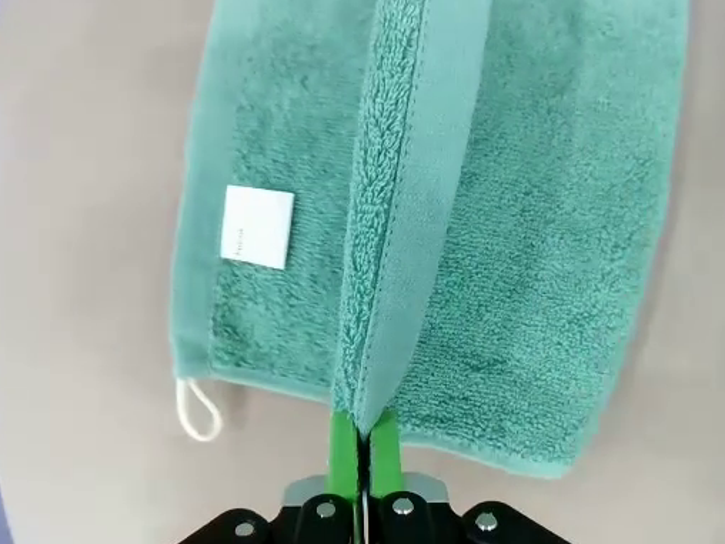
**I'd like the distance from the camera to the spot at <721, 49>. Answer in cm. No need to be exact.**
about 16 centimetres

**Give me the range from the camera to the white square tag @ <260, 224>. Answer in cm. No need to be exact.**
about 21 centimetres

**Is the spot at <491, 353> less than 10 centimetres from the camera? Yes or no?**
no

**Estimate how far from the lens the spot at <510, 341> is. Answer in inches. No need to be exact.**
about 8 inches

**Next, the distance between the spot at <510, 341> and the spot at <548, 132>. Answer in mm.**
about 81 millimetres

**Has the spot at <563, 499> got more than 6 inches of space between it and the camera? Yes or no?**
yes

